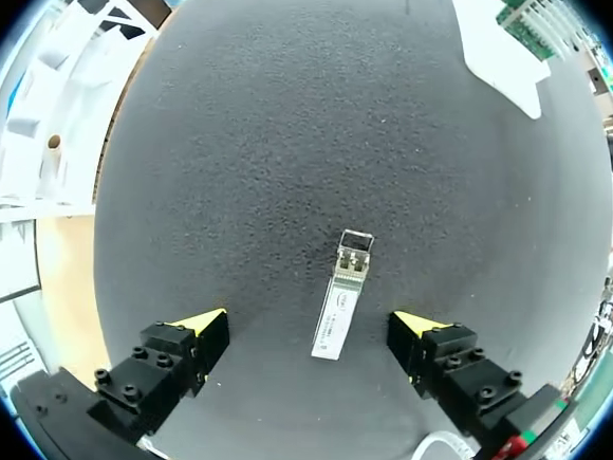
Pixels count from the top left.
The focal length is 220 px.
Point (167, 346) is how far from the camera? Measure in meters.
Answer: Close to 0.064 m.
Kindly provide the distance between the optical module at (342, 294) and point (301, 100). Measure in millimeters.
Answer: Close to 96 mm.
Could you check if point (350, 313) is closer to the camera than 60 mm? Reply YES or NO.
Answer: NO
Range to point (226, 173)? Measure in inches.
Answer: It's 4.1 in away.
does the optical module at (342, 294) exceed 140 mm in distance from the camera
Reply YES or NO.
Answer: NO
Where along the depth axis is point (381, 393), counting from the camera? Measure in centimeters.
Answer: I'd say 10.9 cm.
